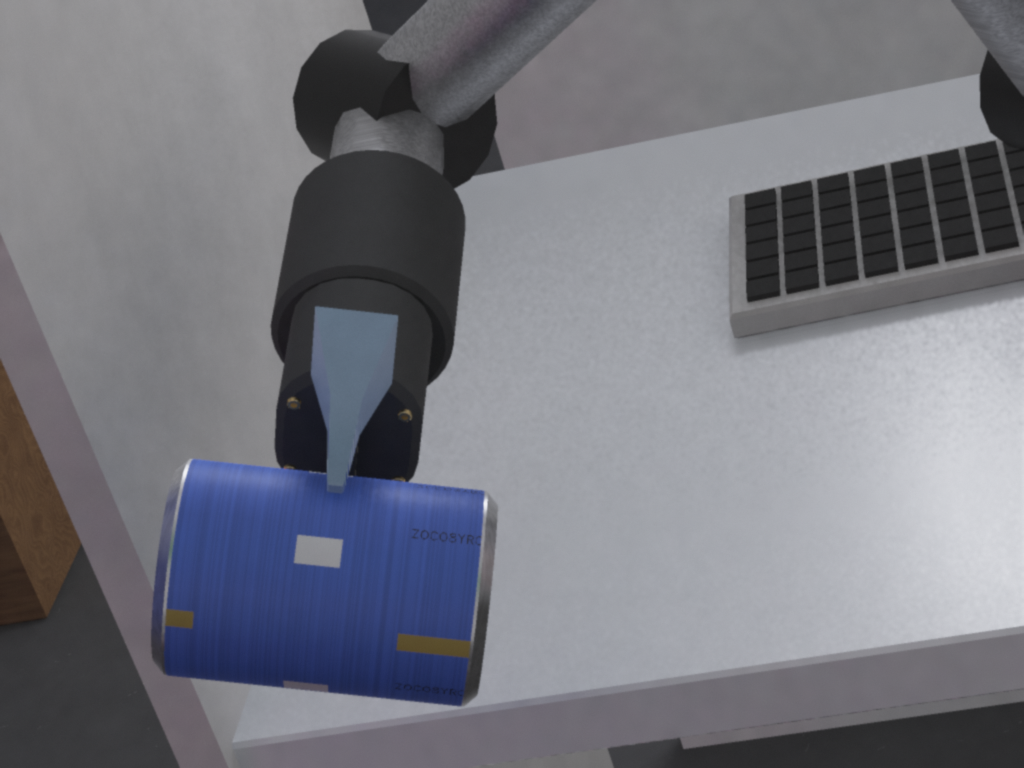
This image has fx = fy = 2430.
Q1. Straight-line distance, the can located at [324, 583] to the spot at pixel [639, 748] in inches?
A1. 49.2in

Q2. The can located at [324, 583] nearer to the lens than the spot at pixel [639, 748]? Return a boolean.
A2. true

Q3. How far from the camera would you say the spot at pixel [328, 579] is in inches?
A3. 31.3in

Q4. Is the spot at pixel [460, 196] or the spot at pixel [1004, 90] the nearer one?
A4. the spot at pixel [1004, 90]

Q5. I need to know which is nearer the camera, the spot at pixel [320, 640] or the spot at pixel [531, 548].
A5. the spot at pixel [320, 640]

